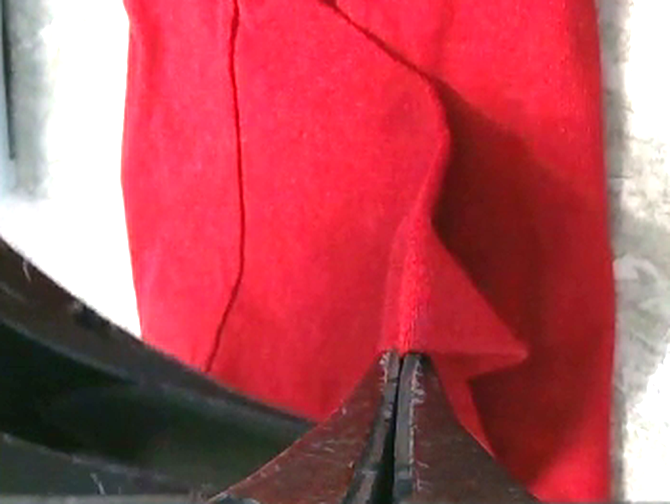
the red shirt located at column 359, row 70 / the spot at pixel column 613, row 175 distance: 3.3 inches.
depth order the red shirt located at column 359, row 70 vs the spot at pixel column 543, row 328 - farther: The red shirt located at column 359, row 70.
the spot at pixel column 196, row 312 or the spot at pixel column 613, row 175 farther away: The spot at pixel column 196, row 312.
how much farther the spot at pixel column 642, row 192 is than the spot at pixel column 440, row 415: 2.3 inches.
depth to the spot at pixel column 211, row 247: 12.1 inches.
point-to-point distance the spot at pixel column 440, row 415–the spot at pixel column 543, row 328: 3.4 inches.
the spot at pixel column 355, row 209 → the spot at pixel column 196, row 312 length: 4.2 inches.
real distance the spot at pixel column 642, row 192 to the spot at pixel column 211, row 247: 7.3 inches.
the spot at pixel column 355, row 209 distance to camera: 9.3 inches.
